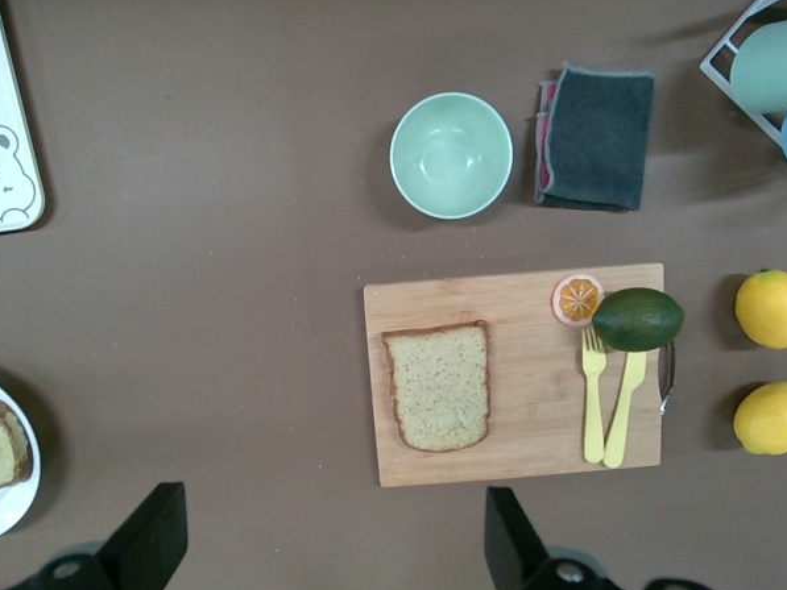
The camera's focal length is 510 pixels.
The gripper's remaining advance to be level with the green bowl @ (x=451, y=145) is 39 cm.
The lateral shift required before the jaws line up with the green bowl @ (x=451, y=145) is 10 cm to the right.
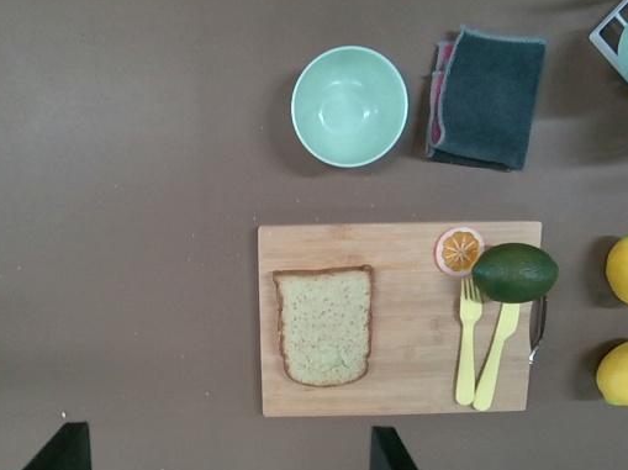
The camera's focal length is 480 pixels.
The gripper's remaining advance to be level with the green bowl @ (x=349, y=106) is 39 cm.
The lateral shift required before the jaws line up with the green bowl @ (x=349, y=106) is 11 cm to the right.
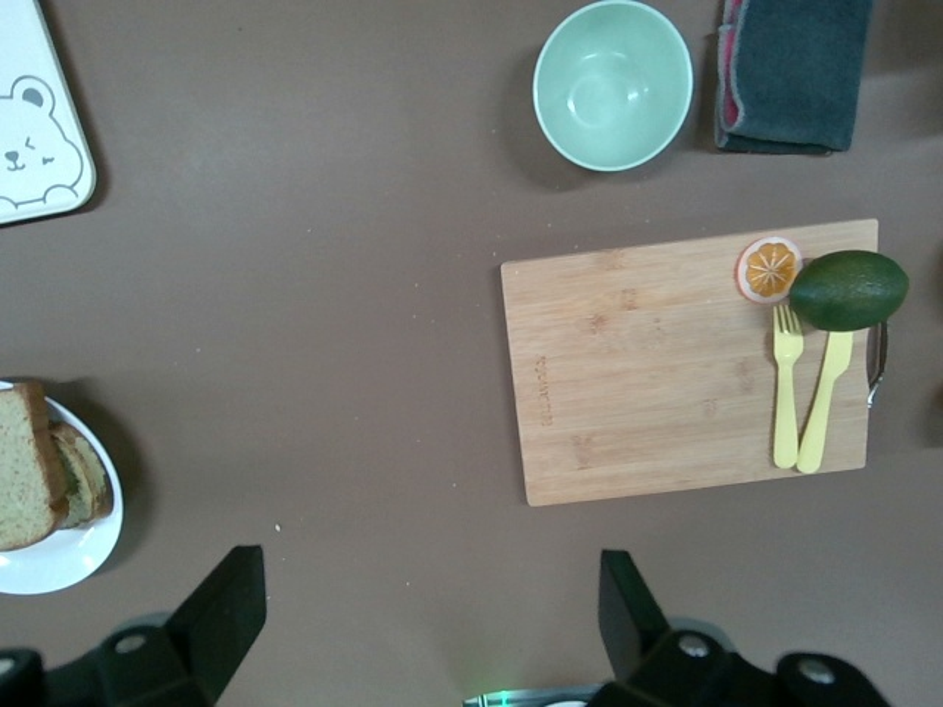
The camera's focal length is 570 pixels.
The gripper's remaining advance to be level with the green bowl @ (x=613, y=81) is 33 cm.
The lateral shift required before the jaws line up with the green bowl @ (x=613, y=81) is 13 cm to the right.
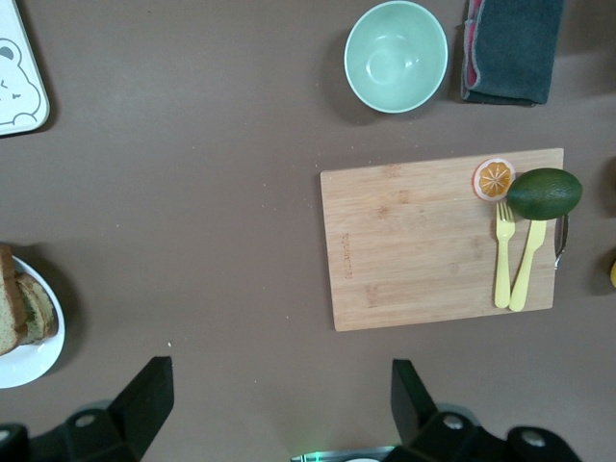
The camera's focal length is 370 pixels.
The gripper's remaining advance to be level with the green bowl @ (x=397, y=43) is 32 cm.
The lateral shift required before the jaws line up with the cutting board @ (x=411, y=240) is 16 cm to the right.
